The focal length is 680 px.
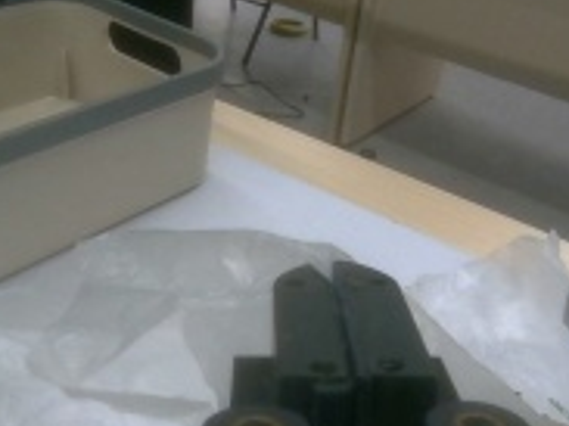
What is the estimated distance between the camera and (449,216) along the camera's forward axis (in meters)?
0.502

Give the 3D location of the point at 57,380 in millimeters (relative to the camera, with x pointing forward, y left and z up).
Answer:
(308, 106, -79)

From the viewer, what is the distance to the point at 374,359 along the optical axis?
8.0 centimetres

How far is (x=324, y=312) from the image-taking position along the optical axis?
0.095m

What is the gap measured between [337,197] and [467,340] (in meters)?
0.167

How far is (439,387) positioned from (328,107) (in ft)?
6.954

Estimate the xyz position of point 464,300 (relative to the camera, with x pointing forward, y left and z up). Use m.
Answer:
(0.342, -0.091, -0.045)

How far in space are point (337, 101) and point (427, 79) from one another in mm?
459

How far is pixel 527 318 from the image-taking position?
0.331 metres

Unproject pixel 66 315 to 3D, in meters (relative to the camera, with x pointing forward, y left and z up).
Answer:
(0.347, 0.114, -0.054)

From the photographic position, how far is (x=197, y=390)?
308 mm

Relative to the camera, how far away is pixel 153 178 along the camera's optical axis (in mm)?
423

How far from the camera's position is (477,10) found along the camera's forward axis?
1.587 meters

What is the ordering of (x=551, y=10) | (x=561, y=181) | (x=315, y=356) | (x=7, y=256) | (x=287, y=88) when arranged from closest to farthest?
(x=315, y=356) < (x=7, y=256) < (x=551, y=10) < (x=561, y=181) < (x=287, y=88)

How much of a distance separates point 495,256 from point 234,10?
249.7 centimetres

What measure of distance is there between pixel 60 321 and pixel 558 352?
24.5 centimetres

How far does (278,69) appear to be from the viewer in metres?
2.376

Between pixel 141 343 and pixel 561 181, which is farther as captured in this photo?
pixel 561 181

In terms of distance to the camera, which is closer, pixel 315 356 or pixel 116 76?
pixel 315 356

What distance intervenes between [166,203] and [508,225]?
24.8 cm

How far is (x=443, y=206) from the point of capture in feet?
1.682

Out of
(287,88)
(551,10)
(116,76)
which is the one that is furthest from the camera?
(287,88)

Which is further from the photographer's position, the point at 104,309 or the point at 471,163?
the point at 471,163
